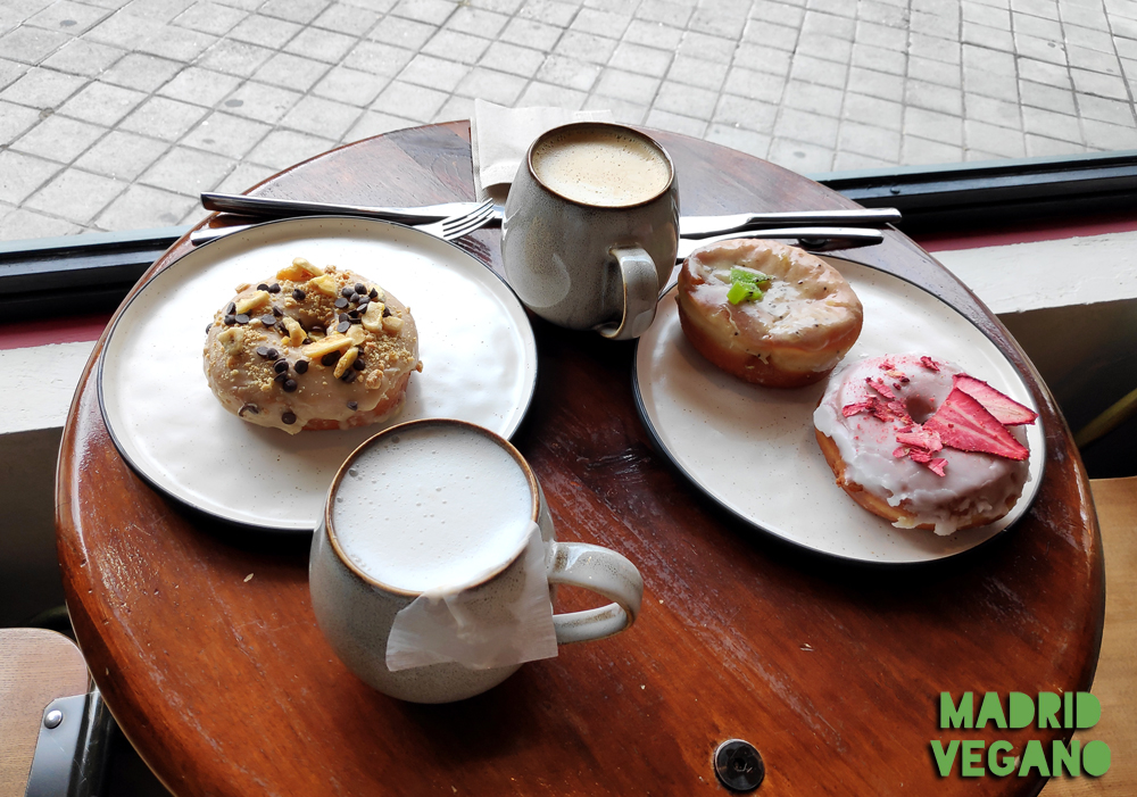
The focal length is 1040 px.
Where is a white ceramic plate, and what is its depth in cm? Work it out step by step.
Pixel: (304, 463)
Edges: (106, 418), (522, 309)
Apparent span = √((522 - 106)² + (418 - 309)²) = 430 px
Actual span ≈ 21.3 cm
Distance from the camera = focal length × actual span / apparent span = 1040 × 21.3 / 430 = 51.5 cm
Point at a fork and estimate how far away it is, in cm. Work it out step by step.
Pixel: (431, 229)
Edges: (190, 235), (492, 217)
Apparent span = √((492 - 190)² + (235 - 217)²) = 303 px
Actual span ≈ 17.4 cm
Distance from the camera = focal length × actual span / apparent span = 1040 × 17.4 / 303 = 59.7 cm
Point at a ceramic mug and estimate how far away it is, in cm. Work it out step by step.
Pixel: (379, 602)
Edges: (313, 599), (638, 572)
Apparent span = √((638 - 313)² + (599 - 572)²) = 326 px
Actual span ≈ 11.7 cm
Distance from the camera = focal length × actual span / apparent span = 1040 × 11.7 / 326 = 37.3 cm
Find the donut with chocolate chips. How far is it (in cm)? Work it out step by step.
Pixel: (310, 350)
Edges: (204, 353), (417, 348)
Apparent span = √((417 - 204)² + (353 - 348)²) = 213 px
Actual span ≈ 10.1 cm
Distance from the camera = focal length × actual span / apparent span = 1040 × 10.1 / 213 = 49.3 cm
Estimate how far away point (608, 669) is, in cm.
43.3
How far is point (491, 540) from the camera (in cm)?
36.7
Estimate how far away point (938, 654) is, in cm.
44.5
